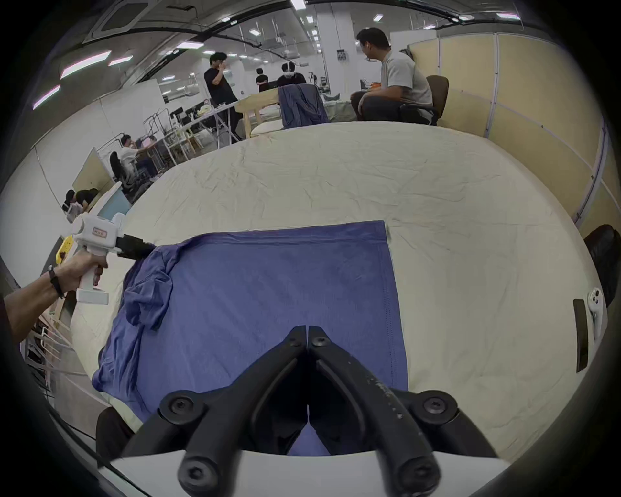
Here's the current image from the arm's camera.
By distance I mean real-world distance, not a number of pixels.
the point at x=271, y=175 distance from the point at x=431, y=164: 44.0 centimeters
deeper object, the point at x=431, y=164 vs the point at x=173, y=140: The point at x=173, y=140
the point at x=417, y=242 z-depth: 25.2 centimeters
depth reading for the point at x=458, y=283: 19.6 centimeters
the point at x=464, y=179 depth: 33.7 centimeters
